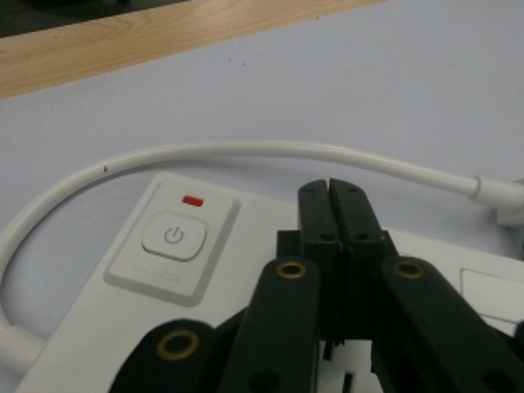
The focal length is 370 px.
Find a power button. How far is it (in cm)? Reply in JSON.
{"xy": [175, 234], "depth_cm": 11.0}
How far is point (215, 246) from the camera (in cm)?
11.0
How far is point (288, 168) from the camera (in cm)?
16.6
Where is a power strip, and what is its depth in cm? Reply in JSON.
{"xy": [192, 247], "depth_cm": 10.8}
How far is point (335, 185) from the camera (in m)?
0.099
